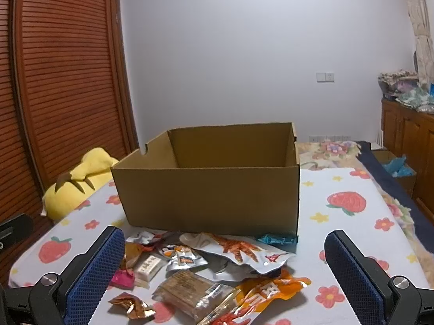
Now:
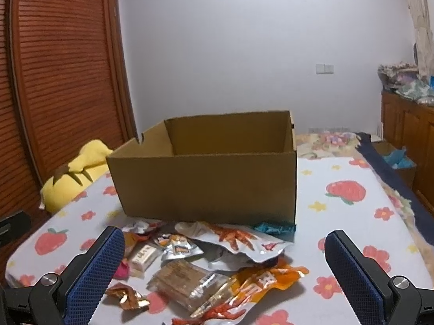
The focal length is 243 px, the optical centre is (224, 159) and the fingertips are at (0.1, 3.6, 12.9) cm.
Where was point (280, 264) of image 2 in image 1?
[283, 275]
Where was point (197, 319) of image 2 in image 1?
out of view
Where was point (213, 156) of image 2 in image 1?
[218, 169]
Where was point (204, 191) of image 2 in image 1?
[208, 203]
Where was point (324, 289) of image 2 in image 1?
[325, 299]
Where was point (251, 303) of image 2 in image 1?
[256, 312]
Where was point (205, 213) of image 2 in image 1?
[208, 224]
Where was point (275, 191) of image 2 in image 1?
[278, 203]
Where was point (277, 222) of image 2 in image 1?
[280, 234]
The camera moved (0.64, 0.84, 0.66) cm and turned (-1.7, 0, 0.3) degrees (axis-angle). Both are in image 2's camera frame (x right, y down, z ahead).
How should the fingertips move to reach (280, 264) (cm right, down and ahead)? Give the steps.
In image 1: (283, 275)
Lens distortion: too large to triangulate
Depth by eye ~ 27.0 cm
Right of the camera ~ 6.7 cm
Down from the camera ~ 12.8 cm
Offset = (right, down, depth) - fingertips = (6.7, 12.8, 27.0) - (0.1, 3.6, 12.9) = (6.6, 9.2, 14.1) cm
Between the fingers? no
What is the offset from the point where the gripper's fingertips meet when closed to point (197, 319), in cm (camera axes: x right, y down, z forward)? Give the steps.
In image 1: out of view, so can't triangulate
Depth by eye ~ 20.9 cm
Right of the camera ~ -2.8 cm
Down from the camera ~ 16.5 cm
Offset = (right, down, depth) - fingertips = (-2.8, 16.5, 20.9) - (0.1, 3.6, 12.9) = (-2.9, 12.9, 8.0) cm
Between the fingers? no
